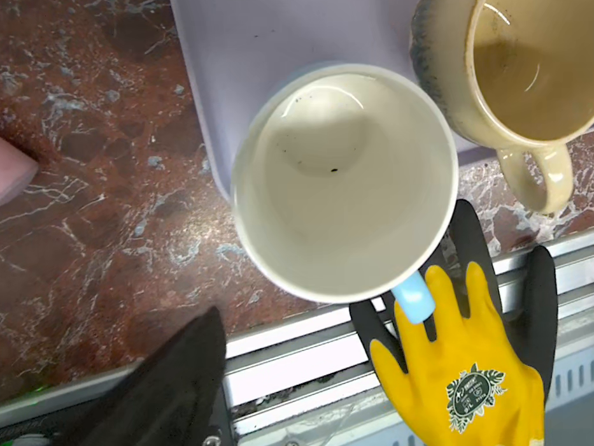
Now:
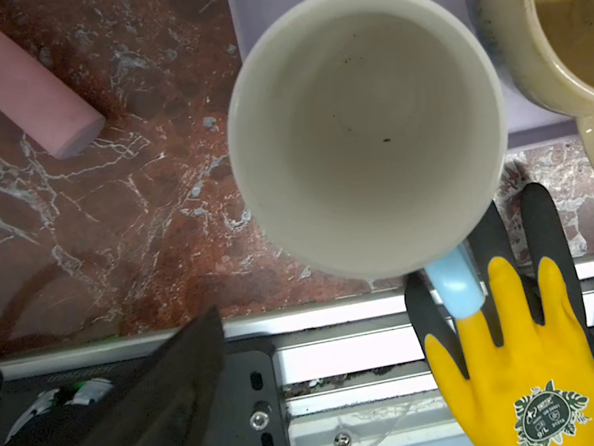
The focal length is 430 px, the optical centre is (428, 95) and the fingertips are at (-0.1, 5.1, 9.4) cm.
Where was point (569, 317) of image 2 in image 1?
[490, 308]
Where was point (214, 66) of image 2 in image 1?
[161, 106]
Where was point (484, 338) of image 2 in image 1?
[421, 336]
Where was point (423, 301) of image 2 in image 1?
[366, 310]
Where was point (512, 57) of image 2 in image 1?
[452, 107]
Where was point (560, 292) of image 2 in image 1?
[483, 288]
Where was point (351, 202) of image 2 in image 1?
[322, 235]
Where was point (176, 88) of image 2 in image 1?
[118, 129]
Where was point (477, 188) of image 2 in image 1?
[435, 219]
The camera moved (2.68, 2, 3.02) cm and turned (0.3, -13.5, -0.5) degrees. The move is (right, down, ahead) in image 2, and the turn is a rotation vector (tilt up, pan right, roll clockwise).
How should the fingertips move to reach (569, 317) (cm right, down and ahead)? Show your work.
In image 1: (490, 308)
Lens distortion: small
Corrected for the turn = (490, 308) rotated by (-0.3, 13.5, 0.5) degrees = (597, 326)
Disparity in x = 597 - 569 = 28 px
Pixels from centre = 597 - 428 = 169 px
Depth = (focal length * move right - pixels from centre * move ahead) / disparity = (430 * 2.68 - 169 * 3.02) / 28 = (1152.4 - 510.38) / 28 = 642.02 / 28 = 22.9 cm
Right of the camera: about 7.5 cm
Down from the camera: about 11.0 cm
From the fingertips = (right, down, depth) - fingertips = (7.5, 11.0, 22.9) - (-0.1, 5.1, 9.4) = (7.6, 5.9, 13.5) cm
Would the fingertips close on that exact spot? no
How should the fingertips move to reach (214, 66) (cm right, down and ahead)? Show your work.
In image 1: (161, 106)
Lens distortion: small
Corrected for the turn = (161, 106) rotated by (-0.3, 13.5, 0.5) degrees = (285, 105)
Disparity in x = 285 - 214 = 71 px
Pixels from centre = 285 - 428 = -143 px
Depth = (focal length * move right - pixels from centre * move ahead) / disparity = (430 * 2.68 - (-143) * 3.02) / 71 = (1152.4 - (-431.86)) / 71 = 1584.26 / 71 = 22.3 cm
Right of the camera = (x - centre x) * depth / focal length = (214 - 428) * 22.3 / 430 = -11.1 cm
Down from the camera = (y - centre y) * depth / focal length = (66 - 95) * 22.3 / 430 = -1.5 cm
From the fingertips = (right, down, depth) - fingertips = (-11.1, -1.5, 22.3) - (-0.1, 5.1, 9.4) = (-11.0, -6.6, 12.9) cm
Would the fingertips close on that exact spot? no
